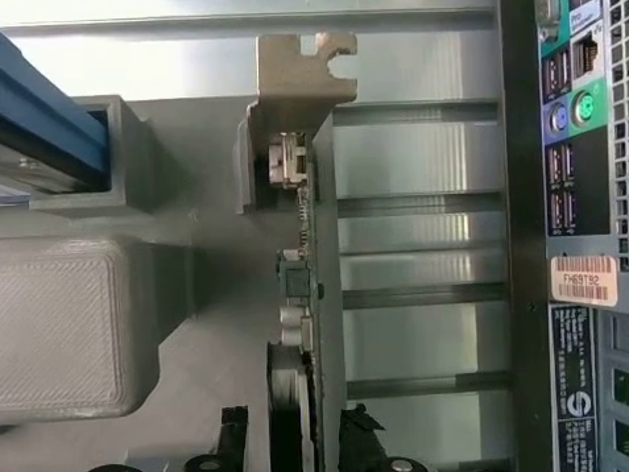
Question: Give me the range from the camera to the gpu at pixel (309, 272). Roughly is fine. Say it as you would aloud.
Answer: Fifteen centimetres.

Question: From the camera, how far is the spot at pixel (90, 292)? Roughly is fine. Say it as you would aloud.
Answer: Seven centimetres.

Question: Estimate how far from the lens the spot at pixel (517, 284) is. Roughly is fine. Say it as you would aloud.
Answer: Twenty-two centimetres.

Question: depth from camera for the spot at pixel (174, 102)
Roughly is fine. Say it as you would aloud.
Answer: Twenty-two centimetres.

Question: How much distance separates the camera from the spot at pixel (443, 136)? Roughly is fine. Say it as you would aloud.
Answer: Twenty-three centimetres.

Question: How much distance lies between the spot at pixel (472, 136) and the spot at pixel (90, 292), point to point? Roughly is fine. Say it as you would aloud.
Answer: Twenty centimetres.

Question: The spot at pixel (257, 269) — depth? Roughly is fine. Say it as you would aloud.
Answer: Twenty-two centimetres.

Question: How far off is the spot at pixel (580, 390) from whoever took this picture? Roughly is fine. Say it as you would aloud.
Answer: Twenty-two centimetres.

